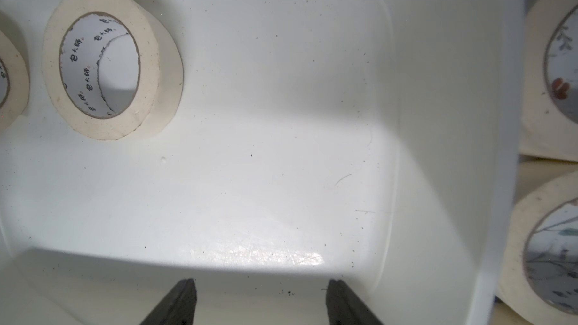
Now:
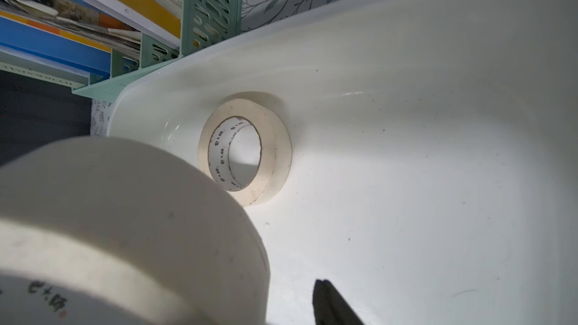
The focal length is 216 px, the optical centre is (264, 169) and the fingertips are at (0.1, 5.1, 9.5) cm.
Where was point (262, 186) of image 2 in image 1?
[146, 105]
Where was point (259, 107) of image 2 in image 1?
[131, 1]
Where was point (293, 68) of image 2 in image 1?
out of view
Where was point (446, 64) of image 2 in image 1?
out of view
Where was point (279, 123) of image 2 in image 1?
[162, 29]
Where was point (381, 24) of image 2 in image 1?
out of view
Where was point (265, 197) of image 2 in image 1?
[154, 124]
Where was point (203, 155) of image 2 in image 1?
[52, 72]
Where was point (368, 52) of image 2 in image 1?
out of view
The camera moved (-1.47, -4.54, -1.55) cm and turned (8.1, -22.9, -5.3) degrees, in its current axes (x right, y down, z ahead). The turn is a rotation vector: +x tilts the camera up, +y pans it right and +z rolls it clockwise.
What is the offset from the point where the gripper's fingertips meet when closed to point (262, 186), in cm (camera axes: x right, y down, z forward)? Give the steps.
Match in image 1: (146, 105)
Lens distortion: small, but non-square pixels can throw off triangulation
Depth by eye ≈ 23.2 cm
Right of the camera = (x − centre x) × depth ÷ focal length = (262 − 264) × 23.2 ÷ 216 = -0.2 cm
Down from the camera = (y − centre y) × depth ÷ focal length = (186 − 169) × 23.2 ÷ 216 = 1.8 cm
From the fingertips = (right, down, depth) − fingertips = (-0.2, 1.8, 23.2) − (0.1, 5.1, 9.5) = (-0.3, -3.3, 13.7) cm
If I closed now, would that point be between the fingertips? no
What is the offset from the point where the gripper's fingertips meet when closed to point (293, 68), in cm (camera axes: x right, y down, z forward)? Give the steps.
Match in image 1: out of view, so can't triangulate
Depth by eye ≈ 20.3 cm
Right of the camera ≈ 2.8 cm
Down from the camera ≈ -8.9 cm
From the fingertips = (right, down, depth) − fingertips = (2.8, -8.9, 20.3) − (0.1, 5.1, 9.5) = (2.7, -14.0, 10.8) cm
If I closed now, would that point be between the fingertips? no
